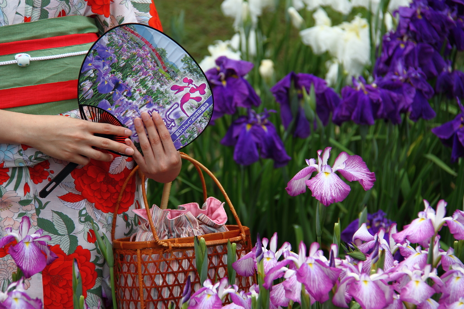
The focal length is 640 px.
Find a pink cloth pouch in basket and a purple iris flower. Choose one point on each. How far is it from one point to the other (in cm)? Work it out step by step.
Pink cloth pouch in basket: pixel (183, 220), depth ≈ 118.5 cm
Purple iris flower: pixel (329, 177), depth ≈ 100.7 cm
Offset in the image plane ≈ 25.7 cm
Depth offset = 118.5 - 100.7 = 17.8 cm
Total distance = √(offset in the image plane² + depth offset²) = √(25.7² + 17.8²) = 31.3 cm
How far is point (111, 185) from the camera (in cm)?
122.5
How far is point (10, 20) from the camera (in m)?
1.156
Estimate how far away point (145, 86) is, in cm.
118.1
